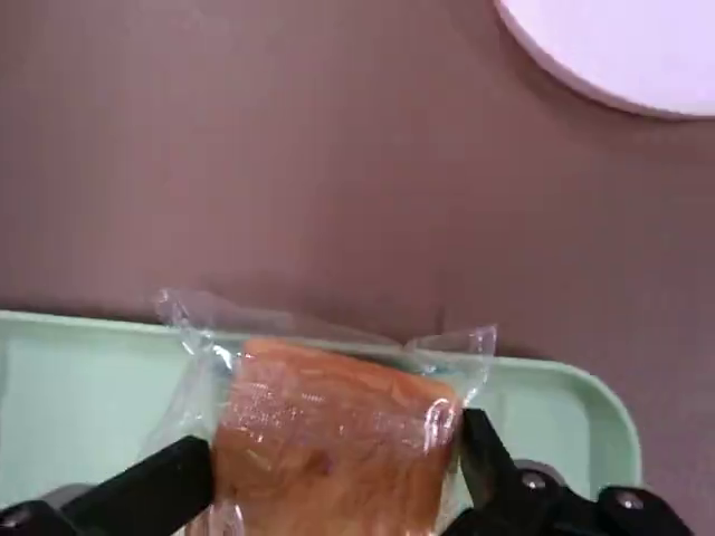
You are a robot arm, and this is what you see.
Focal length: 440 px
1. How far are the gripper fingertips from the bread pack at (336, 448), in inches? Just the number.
1.2
